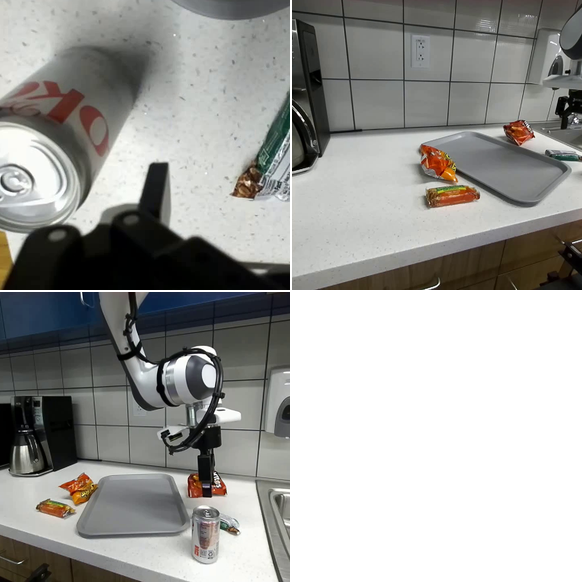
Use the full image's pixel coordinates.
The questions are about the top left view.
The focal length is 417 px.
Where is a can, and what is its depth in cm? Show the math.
Location: (48, 140)
Endpoints: (4, 97), (91, 184)
Size in pixels = √((91 − 4)² + (184 − 97)²) = 123 px
True size ≈ 5.1 cm
Depth = focal length × true size ÷ size in pixels = 417 × 5.1 ÷ 123 = 17.3 cm
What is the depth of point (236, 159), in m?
0.28
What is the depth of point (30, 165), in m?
0.17
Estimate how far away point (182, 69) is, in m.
0.25
